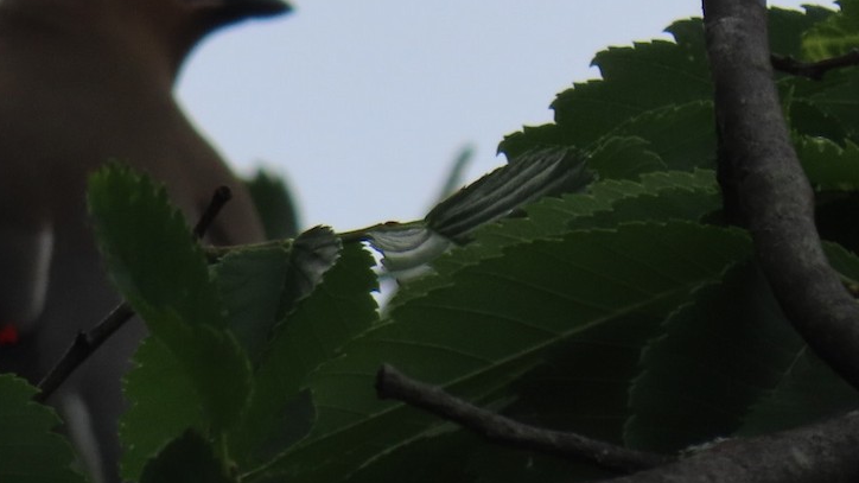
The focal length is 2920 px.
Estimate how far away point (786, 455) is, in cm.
45.6
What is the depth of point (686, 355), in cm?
49.1
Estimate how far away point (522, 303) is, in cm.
49.5
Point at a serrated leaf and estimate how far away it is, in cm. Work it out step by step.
Position in the image: (490, 338)
Opposite edges: (247, 480), (743, 232)
Apparent size = sqrt((743 - 247)^2 + (480 - 232)^2) = 555 px
Physical size ≈ 9.4 cm
Depth = focal length * physical size / apparent size = 2920 * 9.4 / 555 = 49.5 cm
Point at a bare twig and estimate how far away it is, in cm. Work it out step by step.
Position in the image: (509, 426)
Opposite edges: (375, 381), (666, 461)
Apparent size = sqrt((666 - 375)^2 + (461 - 381)^2) = 302 px
Physical size ≈ 4.8 cm
Depth = focal length * physical size / apparent size = 2920 * 4.8 / 302 = 46.4 cm
